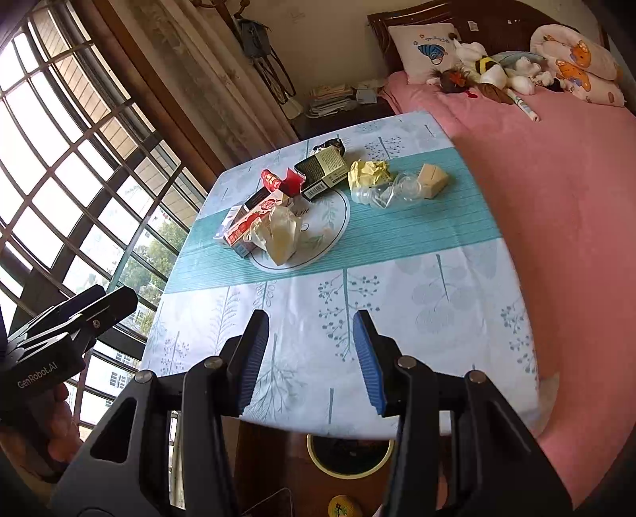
* **foreground pick, the yellow-rimmed bin @ x=350, y=455 vs pixel x=427, y=212:** Pixel x=427, y=212.
* **pixel x=485, y=146 z-depth:** 53.6 cm.
* **pixel x=313, y=394 distance from viewpoint:** 24.9 cm.
* **pixel x=229, y=277 depth from viewpoint:** 42.9 cm.
* **pixel x=486, y=216 depth estimate:** 28.5 cm.
